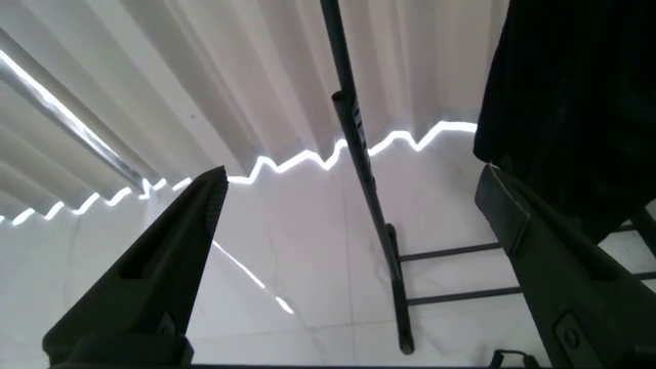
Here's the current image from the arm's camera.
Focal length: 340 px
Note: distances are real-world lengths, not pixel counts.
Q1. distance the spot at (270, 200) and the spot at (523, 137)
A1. 0.933 metres

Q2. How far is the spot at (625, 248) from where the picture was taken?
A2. 0.971 metres

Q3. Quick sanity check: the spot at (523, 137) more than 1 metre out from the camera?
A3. no

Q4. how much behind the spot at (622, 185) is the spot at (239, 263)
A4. 0.721 metres

